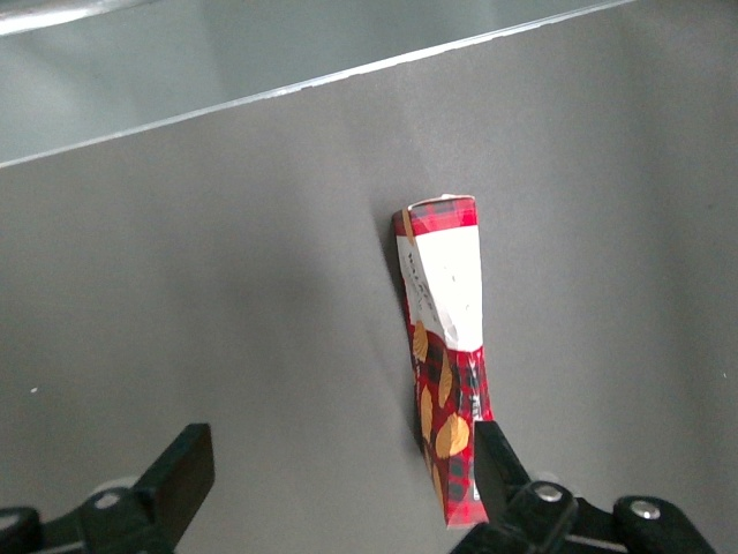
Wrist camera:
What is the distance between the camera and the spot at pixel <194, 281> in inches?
14.7 inches
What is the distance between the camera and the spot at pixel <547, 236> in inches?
14.8 inches
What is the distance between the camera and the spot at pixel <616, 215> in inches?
14.8 inches
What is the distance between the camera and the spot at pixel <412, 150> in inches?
14.5 inches
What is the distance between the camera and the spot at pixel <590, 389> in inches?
15.3 inches
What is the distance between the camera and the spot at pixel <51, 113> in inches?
14.3 inches
